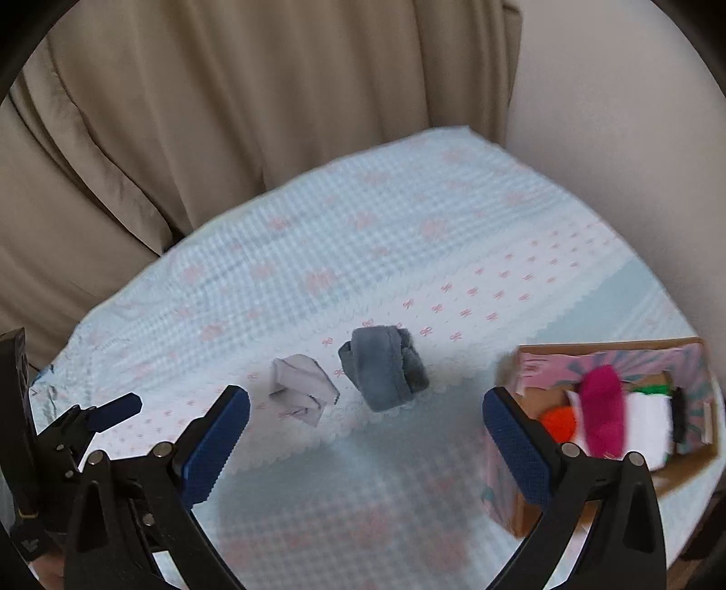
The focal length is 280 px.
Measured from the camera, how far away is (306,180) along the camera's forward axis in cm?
49.1

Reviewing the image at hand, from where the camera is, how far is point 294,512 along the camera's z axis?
0.813ft

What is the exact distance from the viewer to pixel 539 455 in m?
0.064

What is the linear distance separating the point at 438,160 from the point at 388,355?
0.423m

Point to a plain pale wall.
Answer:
(613, 114)

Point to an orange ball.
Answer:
[559, 420]

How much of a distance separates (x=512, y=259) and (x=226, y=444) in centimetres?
41.0

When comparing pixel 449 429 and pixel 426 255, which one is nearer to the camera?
pixel 449 429

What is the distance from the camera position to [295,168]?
25.67 inches

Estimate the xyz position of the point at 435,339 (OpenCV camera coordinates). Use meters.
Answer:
(0.088, 0.039, 0.335)

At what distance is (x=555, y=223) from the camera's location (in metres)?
0.390

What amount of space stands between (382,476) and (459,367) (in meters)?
0.152

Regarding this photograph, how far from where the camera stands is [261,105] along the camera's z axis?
1.649 ft

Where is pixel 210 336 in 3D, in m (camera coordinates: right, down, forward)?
(-0.236, 0.046, 0.386)

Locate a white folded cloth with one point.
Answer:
(649,420)

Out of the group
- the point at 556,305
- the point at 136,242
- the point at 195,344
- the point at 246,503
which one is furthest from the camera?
the point at 136,242

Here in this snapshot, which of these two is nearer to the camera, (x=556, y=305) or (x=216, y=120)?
(x=556, y=305)

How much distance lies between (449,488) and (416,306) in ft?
0.749

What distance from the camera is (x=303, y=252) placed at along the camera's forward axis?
1.451 ft

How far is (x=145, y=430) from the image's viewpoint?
32.2 cm
